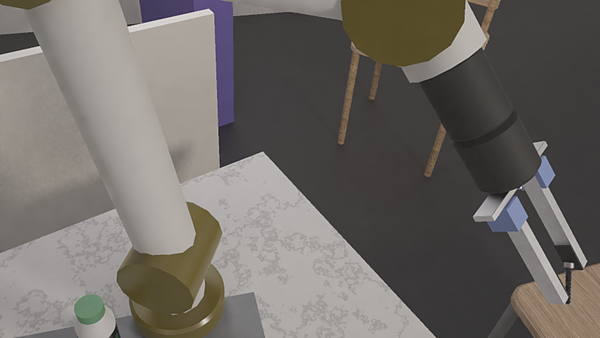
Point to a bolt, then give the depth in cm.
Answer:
(568, 282), 49.2 cm

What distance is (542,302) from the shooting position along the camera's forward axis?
1090mm

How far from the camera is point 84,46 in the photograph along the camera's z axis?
1.293ft

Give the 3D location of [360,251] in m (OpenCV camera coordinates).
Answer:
(0.206, 0.281, 1.736)

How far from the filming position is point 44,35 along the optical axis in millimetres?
390

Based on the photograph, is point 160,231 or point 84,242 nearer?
point 160,231

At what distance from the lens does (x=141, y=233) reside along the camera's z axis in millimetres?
531

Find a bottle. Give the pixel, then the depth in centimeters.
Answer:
(94,318), 54.9 centimeters

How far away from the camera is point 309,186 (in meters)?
1.945

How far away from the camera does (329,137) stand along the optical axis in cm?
217.0

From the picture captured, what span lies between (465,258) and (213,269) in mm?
1276

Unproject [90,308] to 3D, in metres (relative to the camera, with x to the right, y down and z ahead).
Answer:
(-0.226, 0.150, 0.552)

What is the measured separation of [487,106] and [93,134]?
33.6 cm

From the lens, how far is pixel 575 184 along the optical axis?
208.0 cm

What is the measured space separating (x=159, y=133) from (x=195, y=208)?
146 millimetres

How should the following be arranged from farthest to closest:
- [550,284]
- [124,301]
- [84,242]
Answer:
1. [84,242]
2. [124,301]
3. [550,284]

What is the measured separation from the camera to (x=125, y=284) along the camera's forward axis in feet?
1.896

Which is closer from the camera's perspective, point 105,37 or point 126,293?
point 105,37

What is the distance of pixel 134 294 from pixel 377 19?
1.350ft
